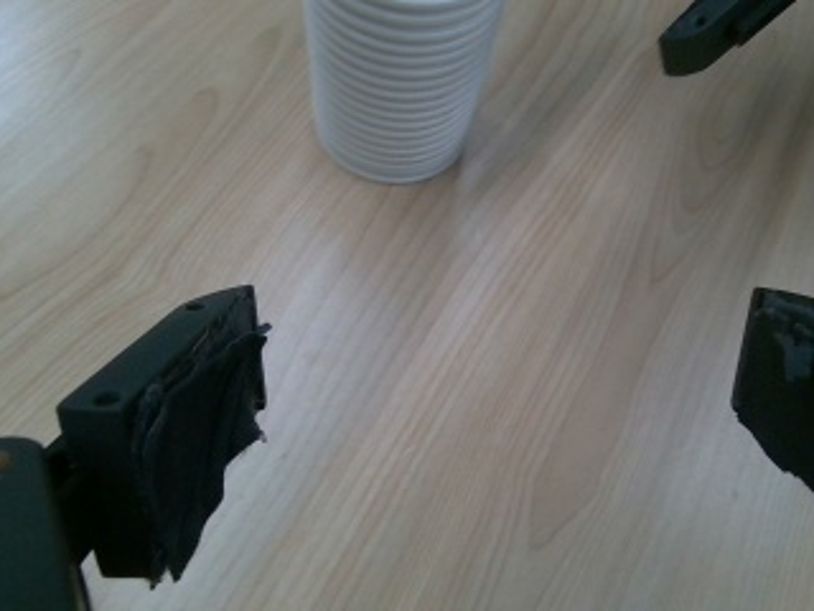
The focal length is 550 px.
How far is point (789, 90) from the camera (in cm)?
31.2
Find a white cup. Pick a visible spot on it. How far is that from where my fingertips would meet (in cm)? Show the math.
Where the fingertips would meet: pixel (489, 342), depth ≈ 11.4 cm
White cup: pixel (400, 52), depth ≈ 18.5 cm
Forward = object depth − fingertip depth = 18.5 − 11.4 = 7.1 cm
Right of the fingertips ≈ -2.4 cm
Down from the fingertips ≈ -9.2 cm
Straight-line distance = √(forward² + right² + down²) = √(7.1² + (-2.4)² + (-9.2)²) = 11.9 cm
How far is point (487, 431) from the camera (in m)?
0.215
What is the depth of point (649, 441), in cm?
22.2
